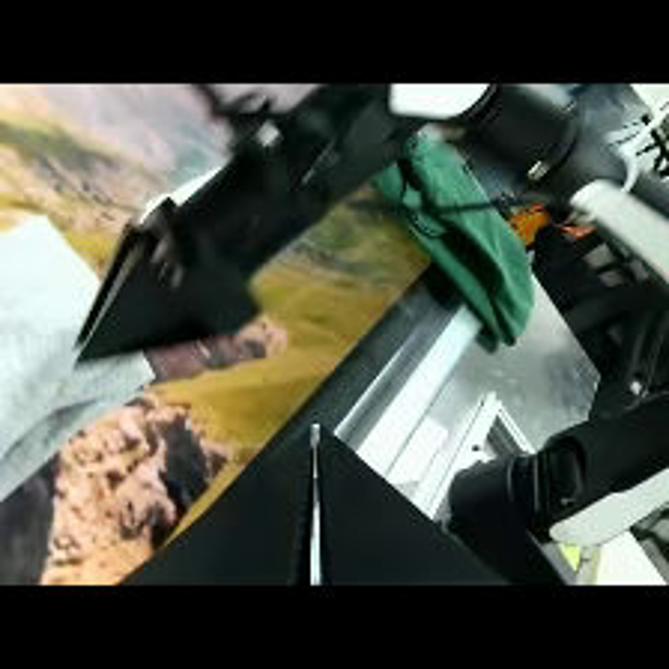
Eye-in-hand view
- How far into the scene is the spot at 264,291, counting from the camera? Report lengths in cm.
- Looks like 70.3 cm.
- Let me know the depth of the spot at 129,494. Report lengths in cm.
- That's 51.6 cm.
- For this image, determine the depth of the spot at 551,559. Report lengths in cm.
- Close to 66.1 cm.
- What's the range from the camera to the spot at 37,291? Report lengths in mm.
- Approximately 523 mm.
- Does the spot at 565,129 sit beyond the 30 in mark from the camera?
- no
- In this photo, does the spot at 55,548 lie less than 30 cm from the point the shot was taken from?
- no
